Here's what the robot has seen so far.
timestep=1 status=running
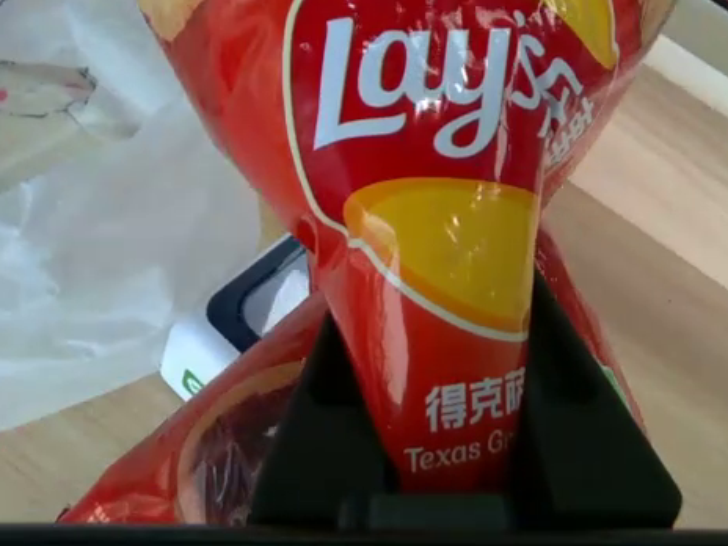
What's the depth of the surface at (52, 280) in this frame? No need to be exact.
I'd say 17 centimetres.
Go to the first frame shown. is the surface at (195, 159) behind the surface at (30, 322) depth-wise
Yes.
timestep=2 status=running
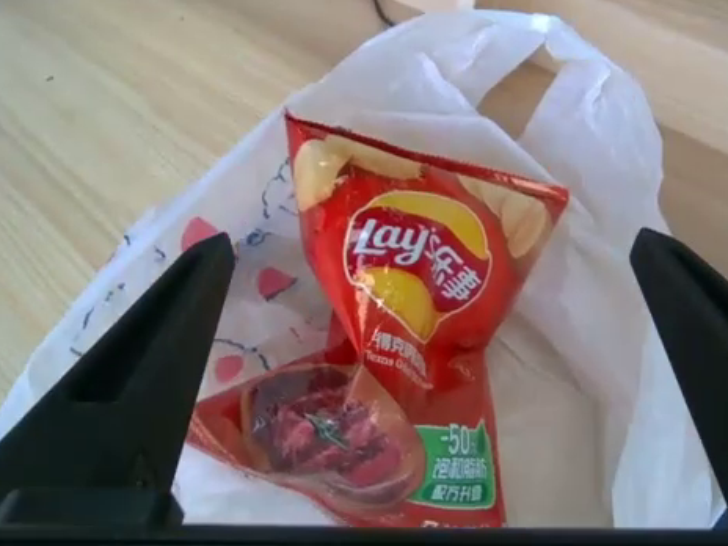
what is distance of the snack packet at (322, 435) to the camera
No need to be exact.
That's 18 centimetres.
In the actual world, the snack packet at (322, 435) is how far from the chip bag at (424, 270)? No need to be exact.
My estimate is 8 centimetres.
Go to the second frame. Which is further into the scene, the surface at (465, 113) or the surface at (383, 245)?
That's the surface at (465, 113).
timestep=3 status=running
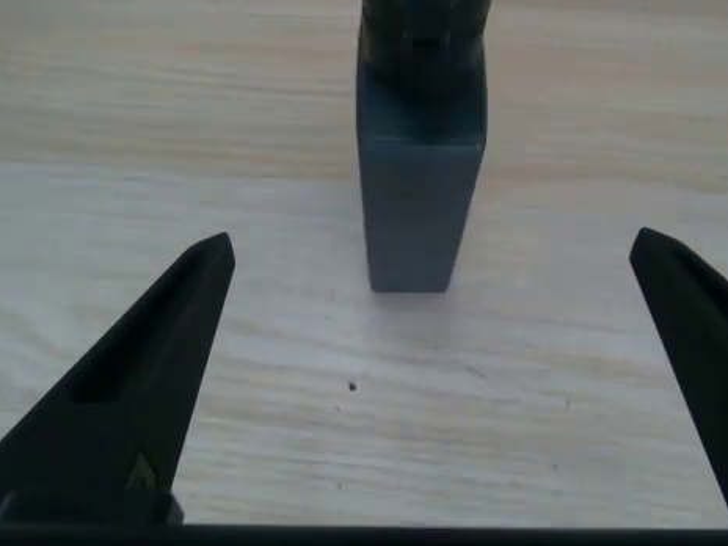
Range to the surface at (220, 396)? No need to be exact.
20 centimetres.
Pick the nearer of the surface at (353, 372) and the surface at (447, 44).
Should be the surface at (447, 44).
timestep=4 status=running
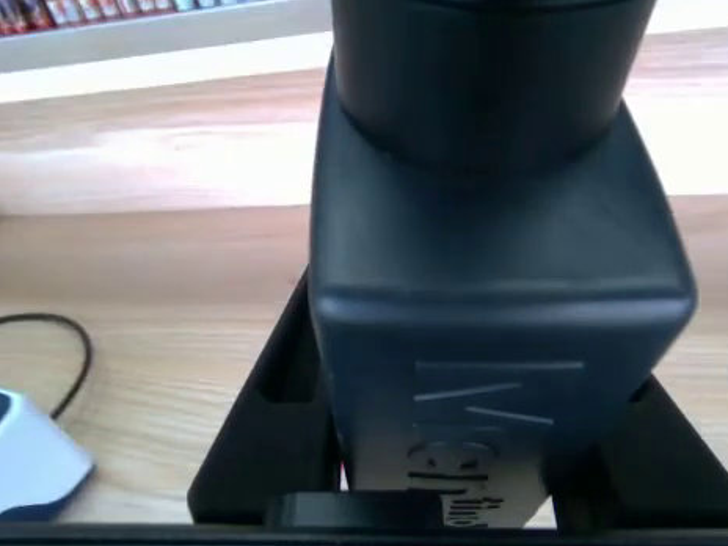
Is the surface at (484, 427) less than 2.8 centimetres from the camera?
No.
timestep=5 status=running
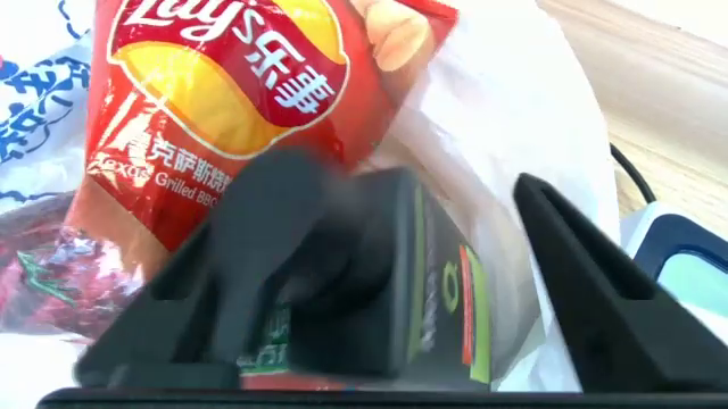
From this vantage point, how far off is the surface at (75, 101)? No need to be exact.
Maybe 19 centimetres.
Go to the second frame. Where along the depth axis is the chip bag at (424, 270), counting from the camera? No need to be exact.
Around 21 centimetres.
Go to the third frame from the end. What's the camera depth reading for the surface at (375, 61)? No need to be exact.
About 13 centimetres.
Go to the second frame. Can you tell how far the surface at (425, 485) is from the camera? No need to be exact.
The surface at (425, 485) sits about 19 centimetres away.
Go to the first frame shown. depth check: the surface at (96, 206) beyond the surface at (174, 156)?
No.
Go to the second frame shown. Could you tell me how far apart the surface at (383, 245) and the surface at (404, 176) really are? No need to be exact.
I get 4 centimetres.
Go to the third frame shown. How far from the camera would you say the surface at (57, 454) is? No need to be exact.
About 7 centimetres from the camera.
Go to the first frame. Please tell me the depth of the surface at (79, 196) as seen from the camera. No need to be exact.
Somewhere near 17 centimetres.
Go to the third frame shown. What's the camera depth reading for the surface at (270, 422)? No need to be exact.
It's 19 centimetres away.
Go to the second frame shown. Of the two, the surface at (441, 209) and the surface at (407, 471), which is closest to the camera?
The surface at (407, 471) sits closer.
